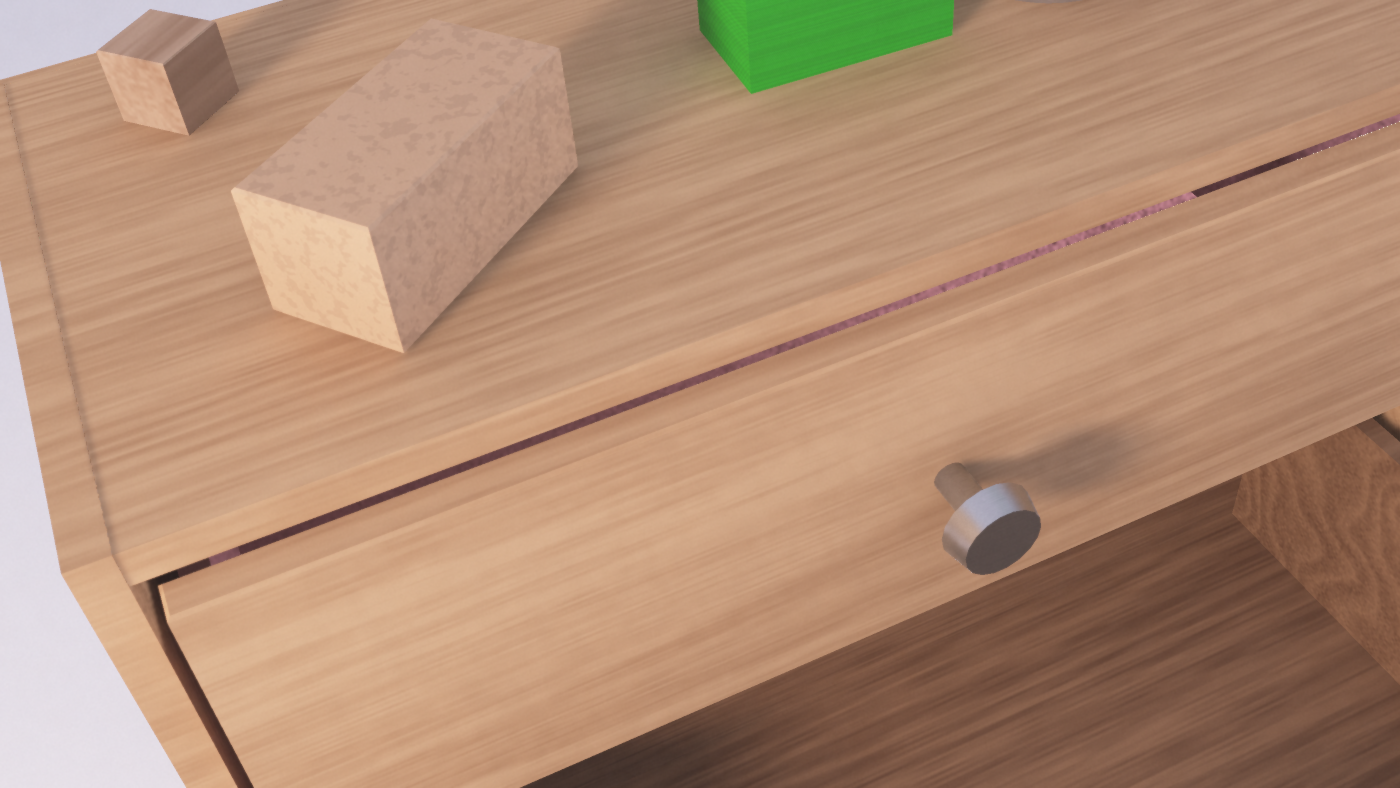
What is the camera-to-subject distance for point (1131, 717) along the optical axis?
1.937 feet

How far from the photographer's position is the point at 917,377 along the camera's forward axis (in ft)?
1.30

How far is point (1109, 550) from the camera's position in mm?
634

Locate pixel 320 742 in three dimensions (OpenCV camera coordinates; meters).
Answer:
(-0.097, 0.089, 0.385)

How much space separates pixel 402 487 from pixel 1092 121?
0.848ft

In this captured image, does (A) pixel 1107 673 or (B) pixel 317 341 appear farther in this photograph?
(A) pixel 1107 673

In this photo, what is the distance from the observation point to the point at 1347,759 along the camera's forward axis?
571mm

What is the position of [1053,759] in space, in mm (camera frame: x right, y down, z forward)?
(136, 140, 580)

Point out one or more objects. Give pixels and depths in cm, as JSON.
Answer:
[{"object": "cube", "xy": [168, 71], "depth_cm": 43.5}]

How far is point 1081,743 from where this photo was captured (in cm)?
58.4

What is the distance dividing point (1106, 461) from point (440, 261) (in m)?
0.21

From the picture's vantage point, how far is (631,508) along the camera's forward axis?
0.38 metres

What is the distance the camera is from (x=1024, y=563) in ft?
1.56

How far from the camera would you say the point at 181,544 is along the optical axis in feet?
1.11

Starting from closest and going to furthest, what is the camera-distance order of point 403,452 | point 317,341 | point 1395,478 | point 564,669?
point 403,452, point 317,341, point 564,669, point 1395,478

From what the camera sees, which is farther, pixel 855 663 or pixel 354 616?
pixel 855 663

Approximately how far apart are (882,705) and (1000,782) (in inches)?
2.18

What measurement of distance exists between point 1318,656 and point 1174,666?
0.188 feet
